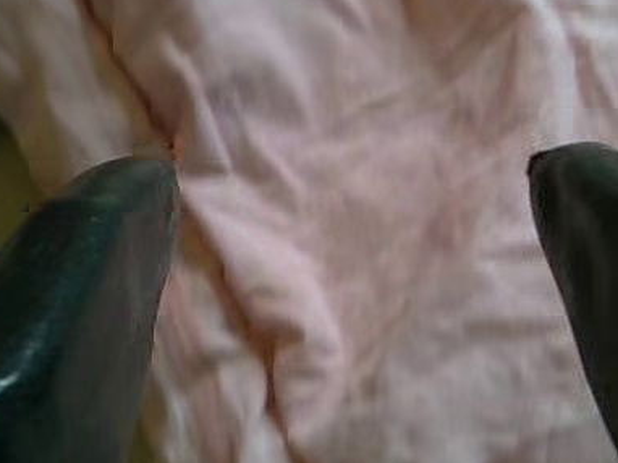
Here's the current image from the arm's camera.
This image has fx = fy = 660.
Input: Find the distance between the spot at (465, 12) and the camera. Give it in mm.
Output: Roughly 196 millimetres from the viewpoint.
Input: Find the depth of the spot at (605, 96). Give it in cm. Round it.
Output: I'd say 18 centimetres.
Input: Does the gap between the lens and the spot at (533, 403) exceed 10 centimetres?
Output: yes
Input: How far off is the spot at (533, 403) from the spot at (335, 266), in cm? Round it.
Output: Straight line: 6 centimetres.
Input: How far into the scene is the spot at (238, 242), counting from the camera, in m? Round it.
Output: I'd say 0.18 metres.
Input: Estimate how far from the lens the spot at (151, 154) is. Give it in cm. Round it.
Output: Approximately 19 centimetres.
